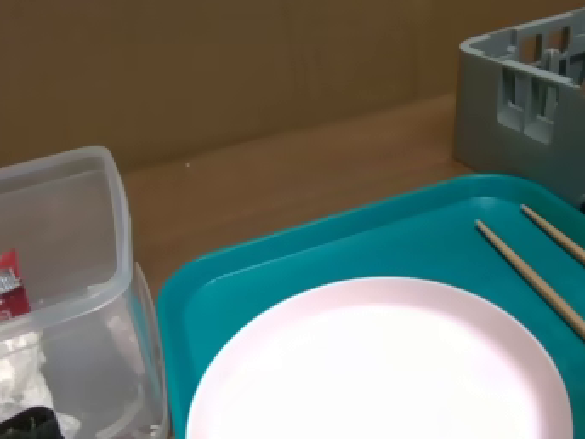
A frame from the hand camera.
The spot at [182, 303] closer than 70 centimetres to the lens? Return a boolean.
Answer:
True
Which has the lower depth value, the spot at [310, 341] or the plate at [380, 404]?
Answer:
The plate at [380, 404]
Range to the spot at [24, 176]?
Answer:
About 37.8 centimetres
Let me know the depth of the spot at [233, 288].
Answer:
About 39.7 centimetres
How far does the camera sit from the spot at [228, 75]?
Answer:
About 58.9 centimetres
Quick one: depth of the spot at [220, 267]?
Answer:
About 40.9 centimetres
